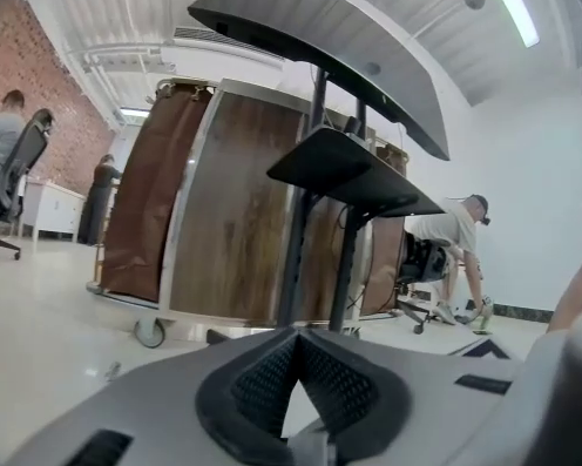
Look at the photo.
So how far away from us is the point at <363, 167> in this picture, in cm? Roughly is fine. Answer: 32 centimeters.
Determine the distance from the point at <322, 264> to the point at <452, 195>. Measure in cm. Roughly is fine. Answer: 274 centimeters.
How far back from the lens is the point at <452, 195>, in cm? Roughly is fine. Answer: 205 centimeters.
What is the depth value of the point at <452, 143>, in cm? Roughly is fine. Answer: 212 centimeters.
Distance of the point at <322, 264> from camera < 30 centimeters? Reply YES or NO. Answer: NO.
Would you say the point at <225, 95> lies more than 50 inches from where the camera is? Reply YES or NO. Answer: NO.
